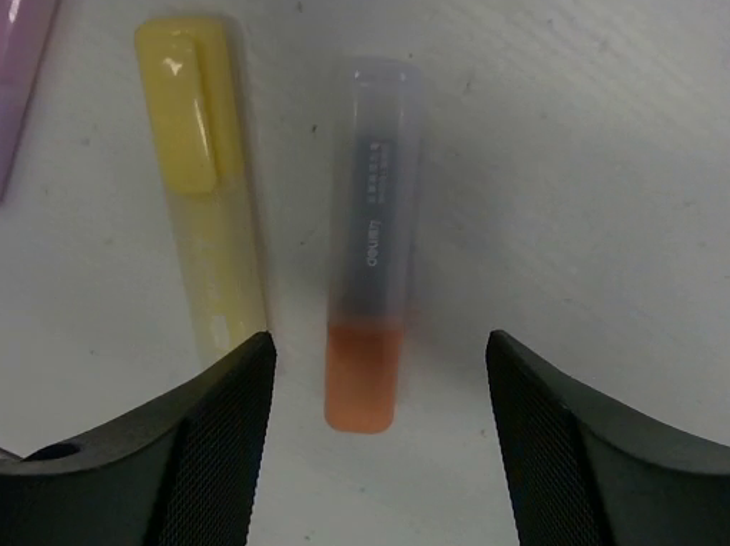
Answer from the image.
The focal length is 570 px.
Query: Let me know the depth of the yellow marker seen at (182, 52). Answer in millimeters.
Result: 144 mm
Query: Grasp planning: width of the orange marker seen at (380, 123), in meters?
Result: 0.024 m
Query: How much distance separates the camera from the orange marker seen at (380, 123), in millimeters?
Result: 162 mm
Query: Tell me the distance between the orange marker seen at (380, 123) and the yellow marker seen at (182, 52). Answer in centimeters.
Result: 5.6 cm
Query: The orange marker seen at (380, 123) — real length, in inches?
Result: 4.6 in
